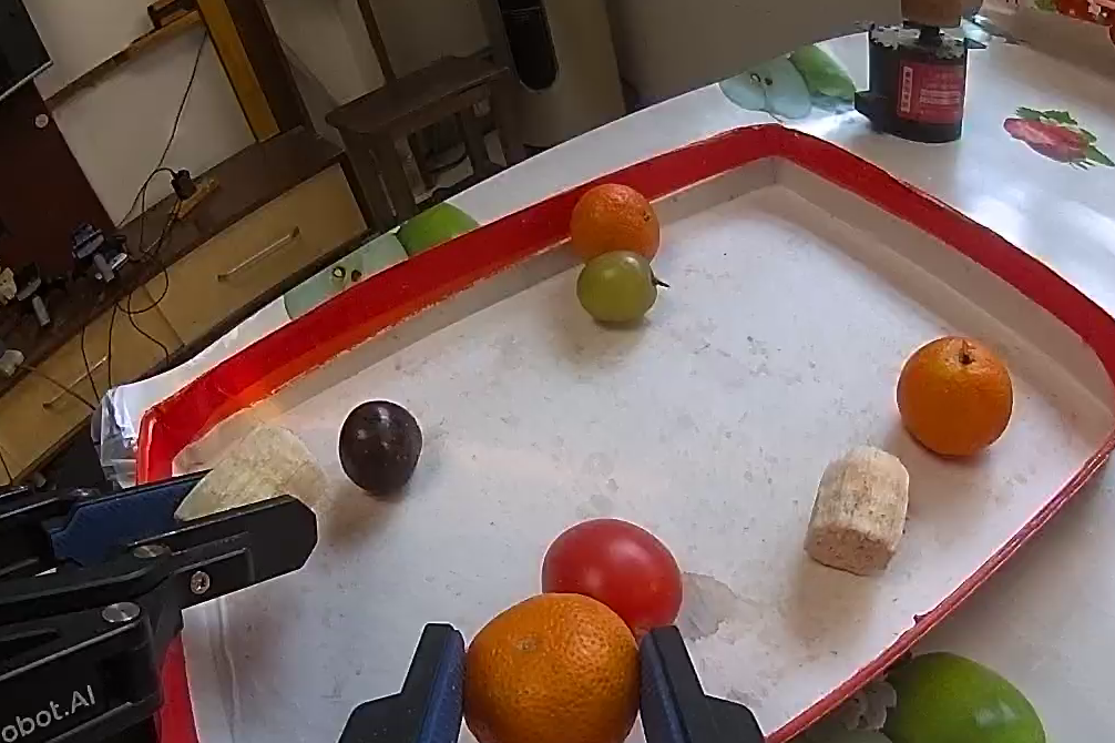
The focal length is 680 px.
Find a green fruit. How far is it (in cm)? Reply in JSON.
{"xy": [614, 286], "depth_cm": 23.0}
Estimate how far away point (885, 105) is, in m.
0.302
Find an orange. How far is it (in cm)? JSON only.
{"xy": [555, 681], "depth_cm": 11.1}
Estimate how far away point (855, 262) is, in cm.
24.3
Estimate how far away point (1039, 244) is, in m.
0.236
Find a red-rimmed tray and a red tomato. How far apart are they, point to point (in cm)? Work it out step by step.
Red-rimmed tray: at (1073, 306), depth ~ 17.7 cm
Red tomato: at (610, 572), depth ~ 14.8 cm
Difference across the image ~ 18.3 cm
Depth difference = 17.7 - 14.8 = 2.9 cm
Straight-line distance = sqrt(difference across the image**2 + depth difference**2) = sqrt(18.3**2 + 2.9**2) = 18.5 cm
